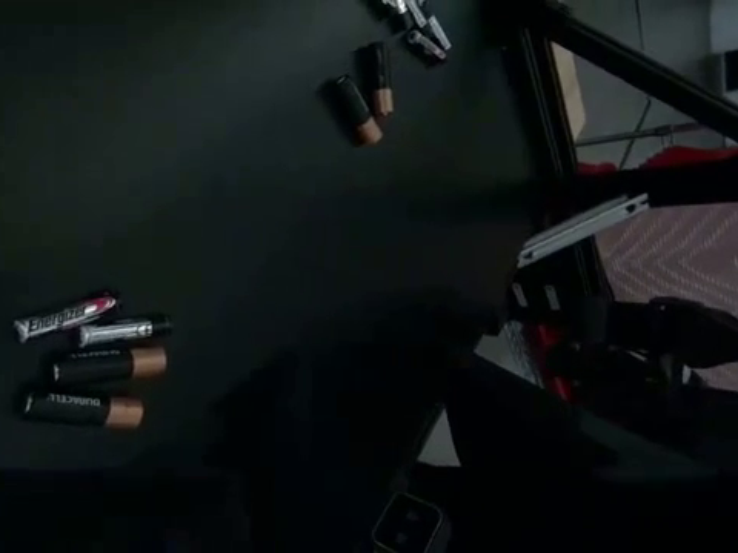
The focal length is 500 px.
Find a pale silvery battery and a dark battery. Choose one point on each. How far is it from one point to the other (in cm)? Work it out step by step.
Pale silvery battery: at (134, 329), depth ≈ 23.1 cm
Dark battery: at (100, 366), depth ≈ 22.0 cm
Offset in the image plane ≈ 1.9 cm
Depth offset = 23.1 − 22.0 = 1.1 cm
Straight-line distance = √(offset in the image plane² + depth offset²) = √(1.9² + 1.1²) = 2.2 cm
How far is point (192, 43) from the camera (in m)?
0.257
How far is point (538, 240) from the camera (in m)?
0.559
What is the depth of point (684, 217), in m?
1.318
